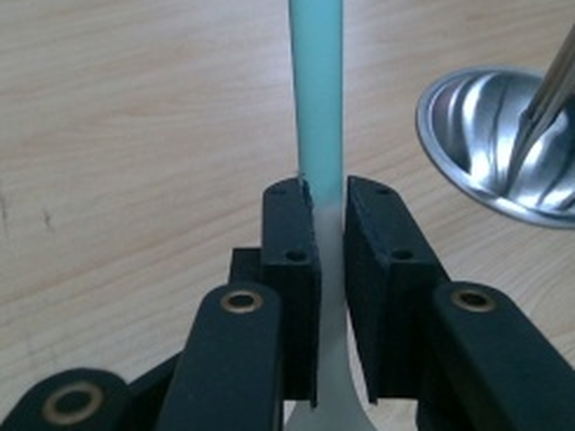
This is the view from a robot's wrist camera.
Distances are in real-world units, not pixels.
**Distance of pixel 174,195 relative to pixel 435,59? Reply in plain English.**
As the crow flies, pixel 435,59 to pixel 174,195 is 225 mm.

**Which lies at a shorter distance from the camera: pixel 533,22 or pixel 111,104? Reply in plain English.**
Between pixel 533,22 and pixel 111,104, the lens is nearest to pixel 111,104.

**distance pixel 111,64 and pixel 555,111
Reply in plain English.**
The direct distance between pixel 111,64 and pixel 555,111 works out to 289 mm.

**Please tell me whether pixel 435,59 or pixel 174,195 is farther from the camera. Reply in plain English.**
In this photo, of pixel 435,59 and pixel 174,195, the more distant one is pixel 435,59.

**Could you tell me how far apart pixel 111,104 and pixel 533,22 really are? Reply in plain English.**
The actual distance between pixel 111,104 and pixel 533,22 is close to 348 mm.

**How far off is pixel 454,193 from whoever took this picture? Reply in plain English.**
From where the picture was taken, pixel 454,193 is about 300 mm away.

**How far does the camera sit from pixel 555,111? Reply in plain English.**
The photo places pixel 555,111 at a depth of 303 mm.

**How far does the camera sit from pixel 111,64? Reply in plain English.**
The camera sees pixel 111,64 at a depth of 347 mm.

